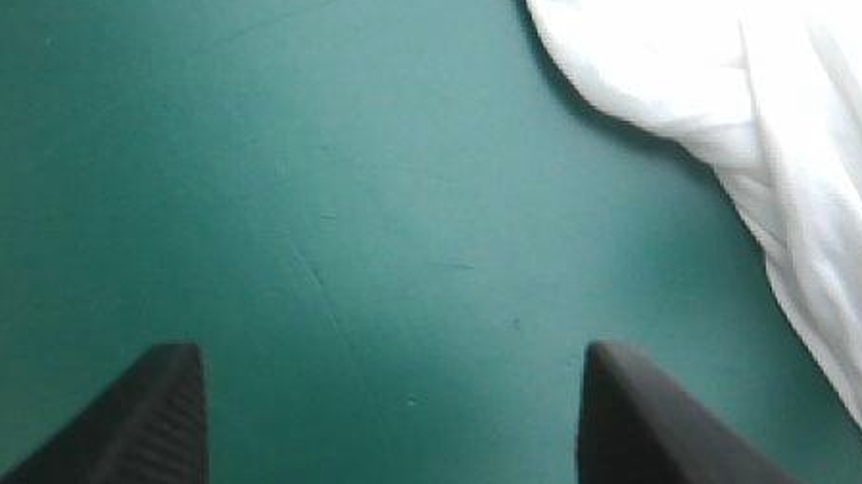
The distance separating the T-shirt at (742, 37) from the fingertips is 233 millimeters.
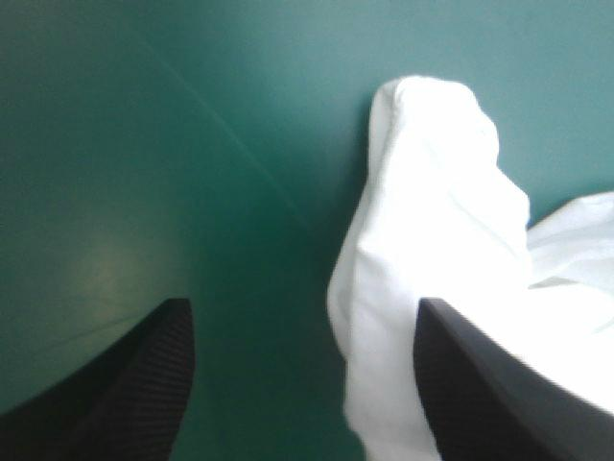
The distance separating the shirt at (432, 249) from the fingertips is 45 millimeters.
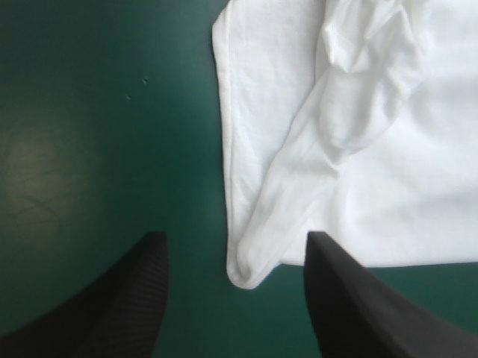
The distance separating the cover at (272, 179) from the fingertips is 107 millimeters.
